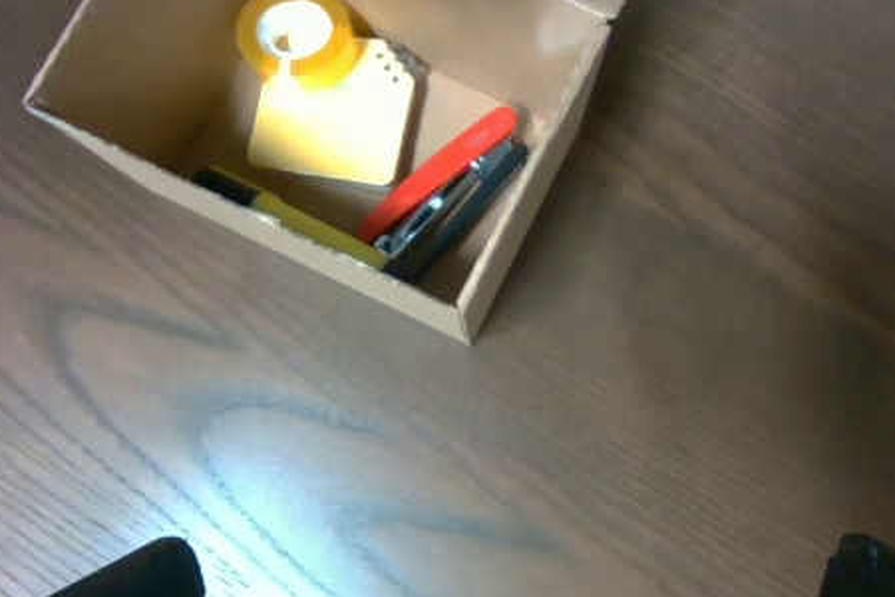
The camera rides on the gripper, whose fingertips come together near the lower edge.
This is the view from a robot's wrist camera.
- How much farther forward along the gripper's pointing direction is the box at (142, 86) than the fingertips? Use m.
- 0.247 m
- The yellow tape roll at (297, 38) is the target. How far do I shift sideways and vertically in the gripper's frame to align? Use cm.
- 11.0 cm left, 8.1 cm up
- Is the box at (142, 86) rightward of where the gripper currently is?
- no
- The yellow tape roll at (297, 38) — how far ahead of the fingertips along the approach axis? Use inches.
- 11.7 in
